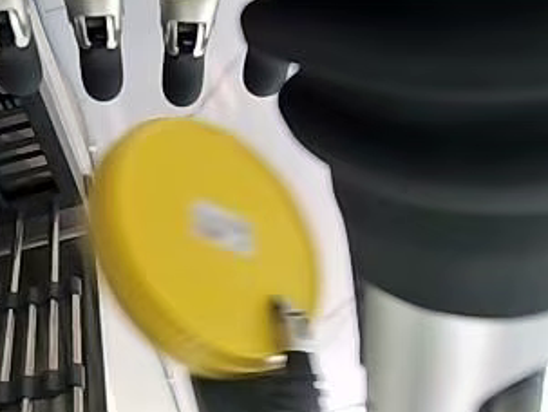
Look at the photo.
Checking: how far is the surface at 176,181 from my camera right now?
A. 0.642 metres B. 0.375 metres
-> B
Checking: how far is the surface at 214,402 from my camera right now?
A. 0.556 metres B. 0.199 metres C. 0.332 metres
-> C
Checking: how far is the surface at 474,411 from my camera right now?
A. 0.166 metres B. 0.094 metres C. 0.053 metres
-> B
Checking: how far is the surface at 259,322 from my camera right now?
A. 0.708 metres B. 0.361 metres C. 1.392 metres D. 2.734 metres
-> B
Checking: how far is the surface at 151,141 from my camera right now?
A. 0.753 metres B. 0.529 metres C. 0.262 metres D. 0.372 metres
-> D
